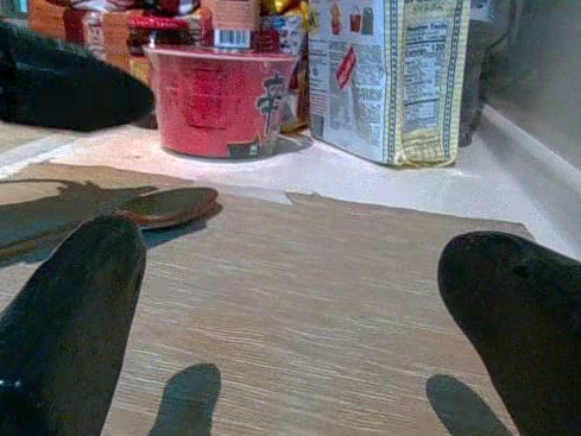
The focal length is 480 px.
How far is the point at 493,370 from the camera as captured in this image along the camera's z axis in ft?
0.292

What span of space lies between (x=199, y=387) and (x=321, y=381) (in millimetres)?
37

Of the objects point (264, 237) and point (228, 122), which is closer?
point (264, 237)

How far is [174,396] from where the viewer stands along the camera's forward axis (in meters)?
0.138

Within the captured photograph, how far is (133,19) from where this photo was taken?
0.453 metres

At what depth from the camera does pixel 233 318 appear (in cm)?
17.6

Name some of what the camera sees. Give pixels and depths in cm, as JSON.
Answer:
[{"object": "spoon", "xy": [166, 206], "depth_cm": 26.1}]

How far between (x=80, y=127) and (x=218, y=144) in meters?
0.169

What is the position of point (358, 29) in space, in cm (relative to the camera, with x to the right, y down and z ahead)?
(5.4, -15.0, 38.4)

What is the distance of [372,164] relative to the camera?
0.411 m

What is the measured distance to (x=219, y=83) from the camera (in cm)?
35.5

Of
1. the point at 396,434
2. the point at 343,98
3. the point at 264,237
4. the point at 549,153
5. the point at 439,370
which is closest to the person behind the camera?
the point at 396,434

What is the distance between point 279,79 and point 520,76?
22.3cm

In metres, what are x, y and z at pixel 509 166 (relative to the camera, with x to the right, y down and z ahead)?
(0.177, -0.041, 0.398)

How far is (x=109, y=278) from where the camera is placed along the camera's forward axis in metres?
0.080

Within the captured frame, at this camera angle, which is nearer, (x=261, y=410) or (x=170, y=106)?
(x=261, y=410)

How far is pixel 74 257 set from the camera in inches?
3.03
